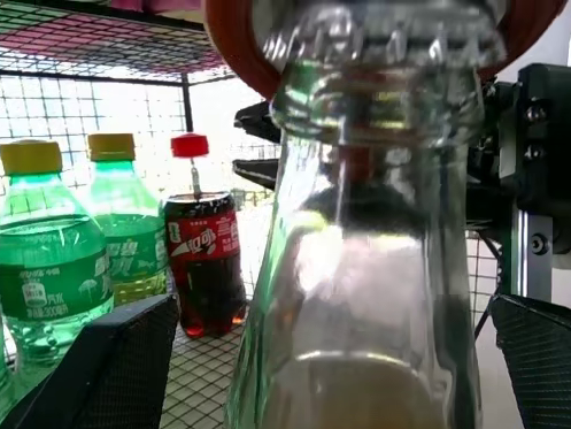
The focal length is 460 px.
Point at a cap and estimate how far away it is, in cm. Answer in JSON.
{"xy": [25, 155], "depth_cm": 23.5}
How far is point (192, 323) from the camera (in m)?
0.374
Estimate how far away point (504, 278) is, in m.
0.139
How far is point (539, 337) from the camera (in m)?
0.082
